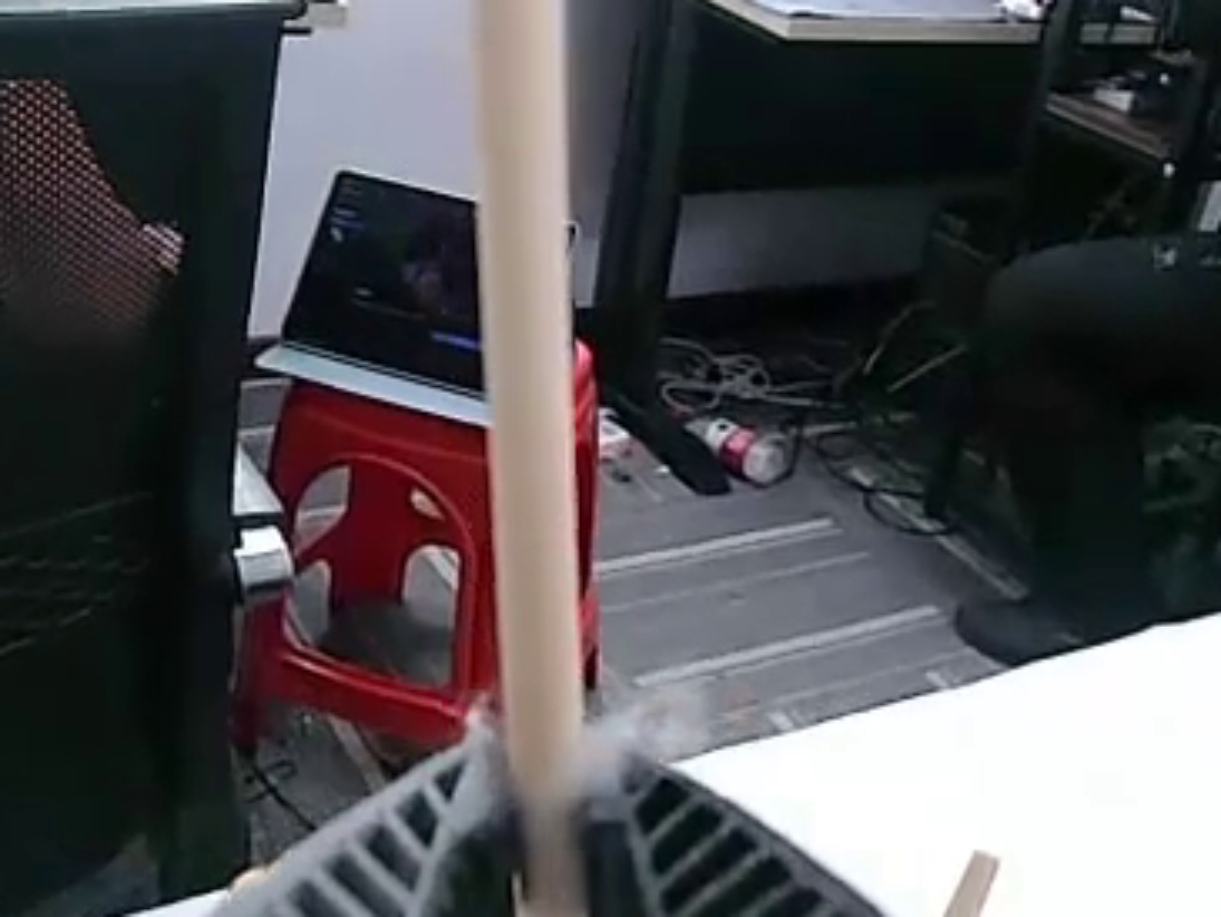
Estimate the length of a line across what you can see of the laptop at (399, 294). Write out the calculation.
True span ≈ 20.0 cm
Endpoints: (372, 396), (427, 192)
Span in the image = √((427 − 372)² + (396 − 192)²) = 211 px
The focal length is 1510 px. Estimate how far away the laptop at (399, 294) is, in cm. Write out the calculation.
Distance = focal length × true span / span in the image = 1510 × 20.0 / 211 = 143.1 cm
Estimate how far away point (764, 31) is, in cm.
192.0
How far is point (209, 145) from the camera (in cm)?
65.9
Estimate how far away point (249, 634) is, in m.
1.507
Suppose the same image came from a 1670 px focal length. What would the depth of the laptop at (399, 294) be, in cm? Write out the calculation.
Distance = focal length × true span / span in the image = 1670 × 20.0 / 211 = 158.3 cm
